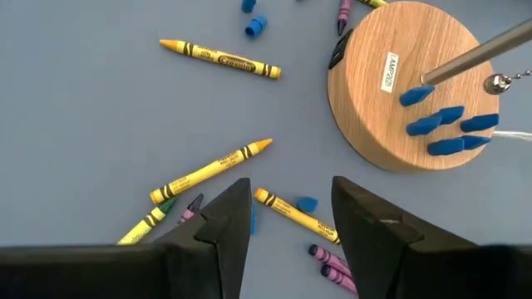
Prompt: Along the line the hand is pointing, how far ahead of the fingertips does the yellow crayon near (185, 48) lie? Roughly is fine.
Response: 5 in

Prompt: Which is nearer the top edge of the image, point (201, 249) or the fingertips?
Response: the fingertips

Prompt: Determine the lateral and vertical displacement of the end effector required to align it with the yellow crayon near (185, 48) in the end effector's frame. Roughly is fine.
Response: left by 3 in, then up by 2 in

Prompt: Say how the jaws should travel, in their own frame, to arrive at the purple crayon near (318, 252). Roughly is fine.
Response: right by 1 in, then down by 3 in, then forward by 2 in

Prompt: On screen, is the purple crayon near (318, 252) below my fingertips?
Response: yes

